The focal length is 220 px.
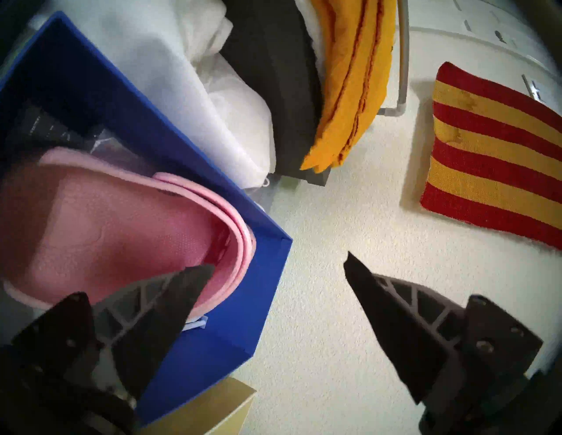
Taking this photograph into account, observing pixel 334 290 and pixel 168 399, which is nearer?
pixel 168 399

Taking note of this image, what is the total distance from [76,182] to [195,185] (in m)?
0.062

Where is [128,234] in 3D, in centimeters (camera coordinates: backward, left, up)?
(-12.9, 9.6, -1.4)

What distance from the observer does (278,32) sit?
12.7 centimetres

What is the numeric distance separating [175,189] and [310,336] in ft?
0.953

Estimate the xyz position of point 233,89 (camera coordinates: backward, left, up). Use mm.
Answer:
(-147, 32, 89)

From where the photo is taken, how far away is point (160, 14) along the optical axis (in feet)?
0.243

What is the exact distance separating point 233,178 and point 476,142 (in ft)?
1.448

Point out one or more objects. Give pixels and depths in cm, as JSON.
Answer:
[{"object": "pink shoe", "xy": [100, 230], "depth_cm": 11.1}]

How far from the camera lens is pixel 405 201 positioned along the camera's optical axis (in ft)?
1.098

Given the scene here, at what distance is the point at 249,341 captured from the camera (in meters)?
0.261

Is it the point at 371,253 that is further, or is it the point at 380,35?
the point at 371,253

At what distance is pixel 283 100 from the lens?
0.597ft

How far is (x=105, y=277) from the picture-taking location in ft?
0.402

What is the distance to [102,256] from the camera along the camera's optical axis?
0.385 feet

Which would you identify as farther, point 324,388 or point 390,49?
point 324,388

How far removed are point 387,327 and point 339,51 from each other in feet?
0.507

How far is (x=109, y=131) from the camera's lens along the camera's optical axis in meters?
0.098
